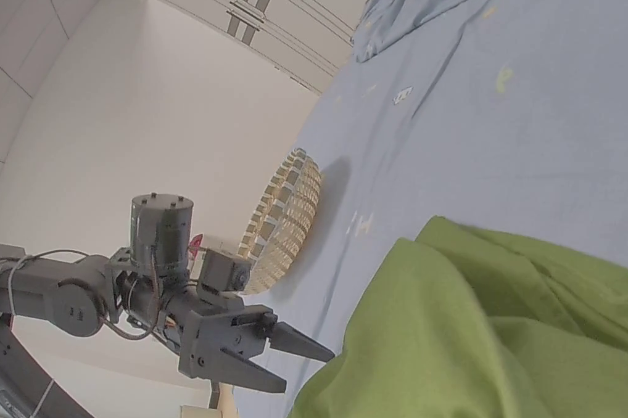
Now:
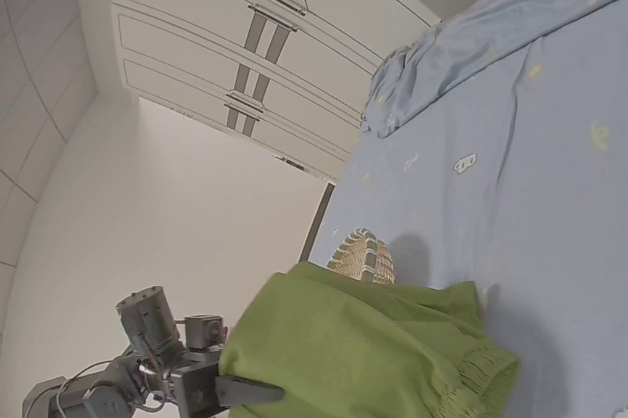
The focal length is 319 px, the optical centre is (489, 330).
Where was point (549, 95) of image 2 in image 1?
[486, 36]
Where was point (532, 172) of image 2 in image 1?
[440, 109]
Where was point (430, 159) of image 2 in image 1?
[382, 88]
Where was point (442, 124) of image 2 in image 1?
[403, 56]
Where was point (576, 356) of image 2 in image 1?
hidden
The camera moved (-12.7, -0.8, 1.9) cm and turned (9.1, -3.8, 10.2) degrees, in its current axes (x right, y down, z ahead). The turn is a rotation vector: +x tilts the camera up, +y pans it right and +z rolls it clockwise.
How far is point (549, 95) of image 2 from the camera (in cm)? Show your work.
Match in image 1: (486, 36)
Lens distortion: too large to triangulate
Depth by eye ≈ 37.3 cm
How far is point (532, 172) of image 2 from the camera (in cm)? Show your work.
Match in image 1: (440, 109)
Lens distortion: too large to triangulate
Depth by eye ≈ 35.4 cm
